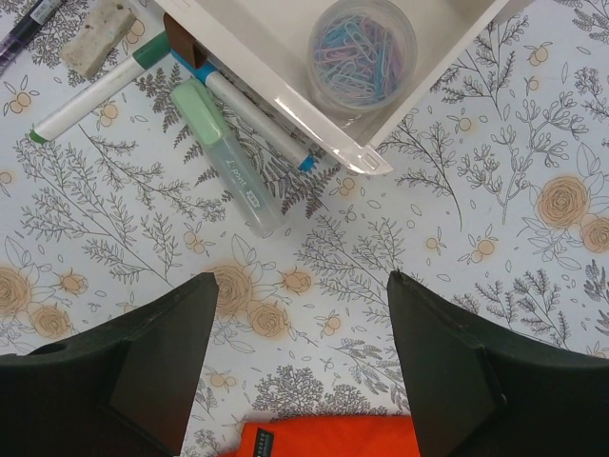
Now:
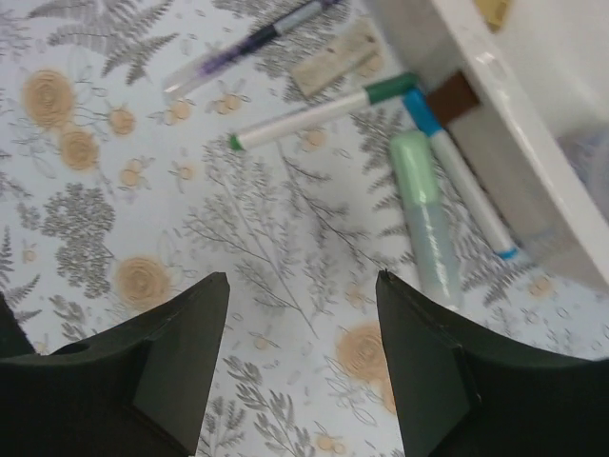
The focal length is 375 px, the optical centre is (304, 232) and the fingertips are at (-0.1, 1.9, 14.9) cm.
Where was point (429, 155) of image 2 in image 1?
[210, 98]
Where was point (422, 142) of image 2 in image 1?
[197, 88]
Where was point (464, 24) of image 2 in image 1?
out of view
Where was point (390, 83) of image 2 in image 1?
[152, 42]
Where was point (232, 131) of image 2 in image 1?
[33, 126]
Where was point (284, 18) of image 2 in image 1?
[37, 7]
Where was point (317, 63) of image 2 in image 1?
[80, 41]
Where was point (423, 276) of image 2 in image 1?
[242, 207]
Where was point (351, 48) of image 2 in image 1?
[105, 19]
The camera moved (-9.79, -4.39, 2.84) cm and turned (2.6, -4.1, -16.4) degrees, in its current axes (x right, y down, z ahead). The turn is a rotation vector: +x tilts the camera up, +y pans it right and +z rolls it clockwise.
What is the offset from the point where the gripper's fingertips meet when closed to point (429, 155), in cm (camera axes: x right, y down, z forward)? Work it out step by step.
In image 1: (210, 98)
Lens distortion: small
Corrected for the turn = (210, 98) rotated by (-2.6, 4.1, 16.4) degrees = (277, 101)
Shift in x = 277 − 429 = -152 px
Pixels from centre = 277 − 304 = -27 px
Depth = (focal length × move right − pixels from centre × move ahead) / shift = (375 × (-9.79) − (-27) × 2.84) / (-152) = (-3671.25 − (-76.68)) / (-152) = -3594.57 / (-152) = 23.6 cm
Right of the camera = (x − centre x) × depth / focal length = (429 − 304) × 23.6 / 375 = 7.9 cm
Down from the camera = (y − centre y) × depth / focal length = (155 − 232) × 23.6 / 375 = -4.8 cm
From the fingertips = (right, down, depth) − fingertips = (7.9, -4.8, 23.6) − (-0.1, 1.9, 14.9) = (8.0, -6.7, 8.7) cm
Between the fingers? no
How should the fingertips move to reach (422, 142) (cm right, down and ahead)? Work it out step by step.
In image 1: (197, 88)
Lens distortion: small
Corrected for the turn = (197, 88) rotated by (-2.6, 4.1, 16.4) degrees = (268, 89)
Shift in x = 268 − 422 = -154 px
Pixels from centre = 268 − 304 = -36 px
Depth = (focal length × move right − pixels from centre × move ahead) / shift = (375 × (-9.79) − (-36) × 2.84) / (-154) = (-3671.25 − (-102.24)) / (-154) = -3569.01 / (-154) = 23.2 cm
Right of the camera = (x − centre x) × depth / focal length = (422 − 304) × 23.2 / 375 = 7.3 cm
Down from the camera = (y − centre y) × depth / focal length = (142 − 232) × 23.2 / 375 = -5.6 cm
From the fingertips = (right, down, depth) − fingertips = (7.3, -5.6, 23.2) − (-0.1, 1.9, 14.9) = (7.4, -7.5, 8.3) cm
Between the fingers? no
